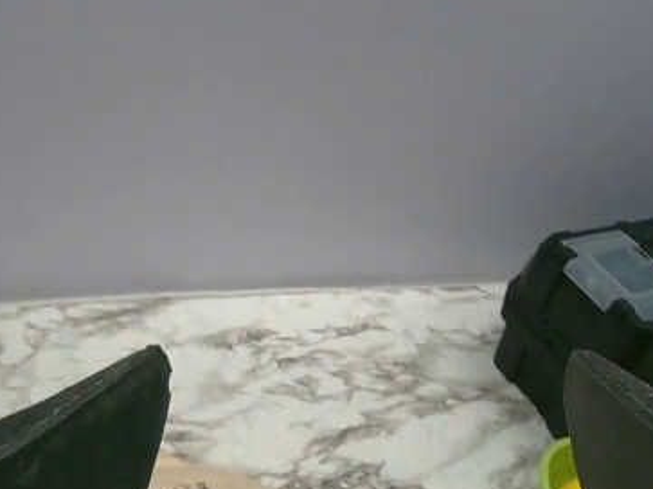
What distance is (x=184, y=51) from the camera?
29.24 inches

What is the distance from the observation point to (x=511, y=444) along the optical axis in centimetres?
80.4

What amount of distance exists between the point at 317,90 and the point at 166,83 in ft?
0.534

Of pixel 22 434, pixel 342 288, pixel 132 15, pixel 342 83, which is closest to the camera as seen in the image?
pixel 22 434

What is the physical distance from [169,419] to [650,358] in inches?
20.40

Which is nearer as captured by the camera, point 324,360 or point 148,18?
point 148,18

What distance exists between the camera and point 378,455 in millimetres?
765

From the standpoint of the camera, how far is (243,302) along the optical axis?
0.931 m

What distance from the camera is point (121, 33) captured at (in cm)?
71.7

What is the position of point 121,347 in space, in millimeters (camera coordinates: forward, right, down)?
(839, -237, 121)

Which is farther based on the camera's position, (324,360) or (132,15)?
(324,360)

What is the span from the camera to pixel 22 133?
2.478 ft

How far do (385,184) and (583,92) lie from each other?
283 millimetres

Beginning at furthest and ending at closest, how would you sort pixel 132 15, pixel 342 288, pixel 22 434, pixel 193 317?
1. pixel 342 288
2. pixel 193 317
3. pixel 132 15
4. pixel 22 434

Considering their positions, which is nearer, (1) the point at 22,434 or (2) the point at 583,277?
(1) the point at 22,434

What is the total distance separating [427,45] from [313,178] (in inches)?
8.17

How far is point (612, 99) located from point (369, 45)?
13.99 inches

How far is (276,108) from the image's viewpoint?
0.808 metres

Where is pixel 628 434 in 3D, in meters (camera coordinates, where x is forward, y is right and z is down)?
(0.104, 0.047, 0.030)

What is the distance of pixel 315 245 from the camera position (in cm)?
94.1

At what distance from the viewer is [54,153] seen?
2.550 feet

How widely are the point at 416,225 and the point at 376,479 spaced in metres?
0.364

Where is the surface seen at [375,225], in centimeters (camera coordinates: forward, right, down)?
(94.6, 6.6, -2.5)
